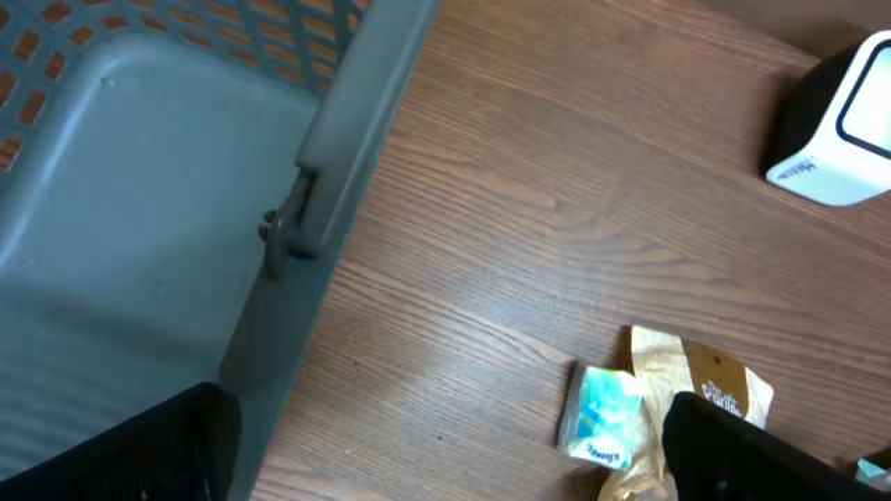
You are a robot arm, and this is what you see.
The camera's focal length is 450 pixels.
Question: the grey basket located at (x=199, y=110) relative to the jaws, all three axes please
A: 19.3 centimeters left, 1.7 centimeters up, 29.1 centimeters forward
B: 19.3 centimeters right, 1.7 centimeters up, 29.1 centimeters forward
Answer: A

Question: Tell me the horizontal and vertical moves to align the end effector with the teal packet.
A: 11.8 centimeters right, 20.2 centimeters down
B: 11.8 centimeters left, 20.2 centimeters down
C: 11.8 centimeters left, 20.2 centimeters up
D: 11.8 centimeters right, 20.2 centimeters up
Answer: A

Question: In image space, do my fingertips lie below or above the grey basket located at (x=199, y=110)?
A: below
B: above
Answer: A

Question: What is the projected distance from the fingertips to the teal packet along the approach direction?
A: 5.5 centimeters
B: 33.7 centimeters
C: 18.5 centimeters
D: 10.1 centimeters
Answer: C

